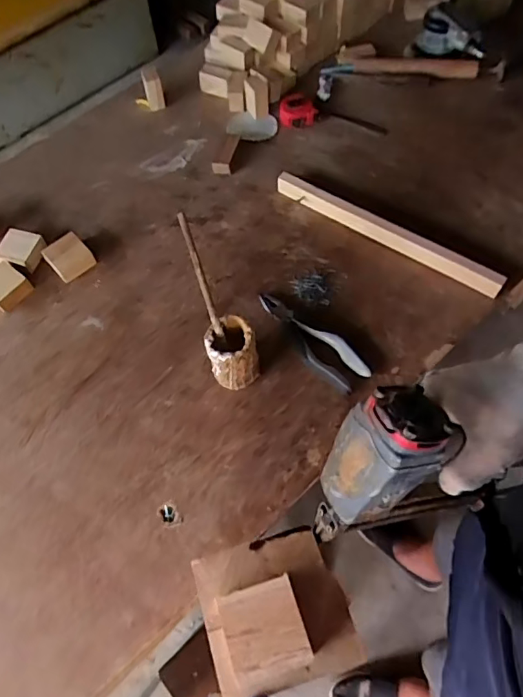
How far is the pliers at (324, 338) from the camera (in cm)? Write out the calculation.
Edge pixels: (259, 294), (351, 387)
Actual size across the line of sight: about 18.6 cm
Size in pixels = sqrt((351 - 259)^2 + (387 - 294)^2) = 131 px
Focal length: about 490 px
Distance from the camera = focal length * actual size / size in pixels = 490 * 18.6 / 131 = 69.6 cm
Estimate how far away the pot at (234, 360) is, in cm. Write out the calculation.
Edge pixels: (231, 314), (231, 390)
Actual size across the line of sight: about 10.0 cm
Size in pixels = 390 - 314 = 76 px
Distance from the camera = focal length * actual size / size in pixels = 490 * 10.0 / 76 = 64.5 cm
